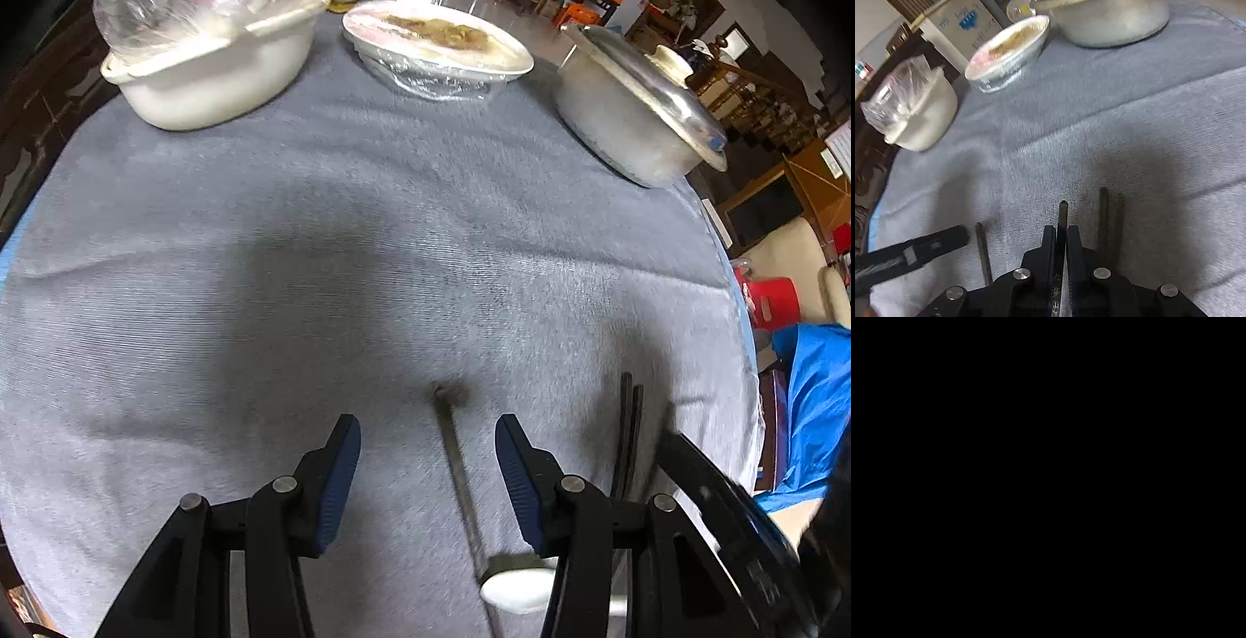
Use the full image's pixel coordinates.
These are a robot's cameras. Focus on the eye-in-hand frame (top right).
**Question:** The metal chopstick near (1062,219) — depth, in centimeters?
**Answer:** 12.6

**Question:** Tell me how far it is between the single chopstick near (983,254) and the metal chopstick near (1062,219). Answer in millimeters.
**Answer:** 116

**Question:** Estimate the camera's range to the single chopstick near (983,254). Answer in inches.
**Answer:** 7.6

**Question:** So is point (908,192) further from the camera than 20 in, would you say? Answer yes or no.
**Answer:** no

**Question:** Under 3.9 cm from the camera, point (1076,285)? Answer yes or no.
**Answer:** no

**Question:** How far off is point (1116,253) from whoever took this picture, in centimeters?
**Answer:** 13.9

